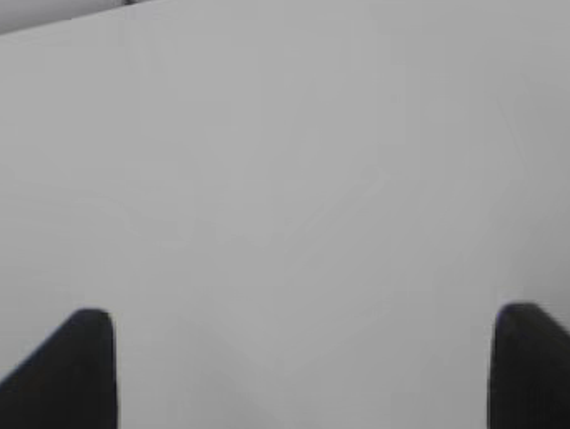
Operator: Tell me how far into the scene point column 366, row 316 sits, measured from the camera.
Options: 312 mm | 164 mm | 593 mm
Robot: 312 mm
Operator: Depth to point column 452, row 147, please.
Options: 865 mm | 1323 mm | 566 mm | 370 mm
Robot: 370 mm
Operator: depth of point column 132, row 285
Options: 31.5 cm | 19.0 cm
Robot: 31.5 cm
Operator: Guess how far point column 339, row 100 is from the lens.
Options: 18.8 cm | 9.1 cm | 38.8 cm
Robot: 38.8 cm
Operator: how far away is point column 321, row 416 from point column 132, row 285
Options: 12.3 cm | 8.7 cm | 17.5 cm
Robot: 8.7 cm
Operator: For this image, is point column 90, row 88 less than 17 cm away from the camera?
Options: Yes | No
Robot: No
